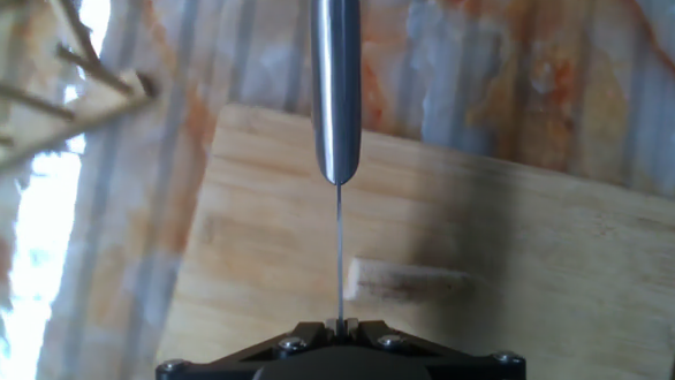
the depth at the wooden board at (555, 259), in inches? 13 in
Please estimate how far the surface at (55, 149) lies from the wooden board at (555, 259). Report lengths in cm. 35 cm
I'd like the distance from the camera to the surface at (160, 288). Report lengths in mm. 365 mm
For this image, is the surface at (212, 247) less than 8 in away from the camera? No
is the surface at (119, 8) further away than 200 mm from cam Yes
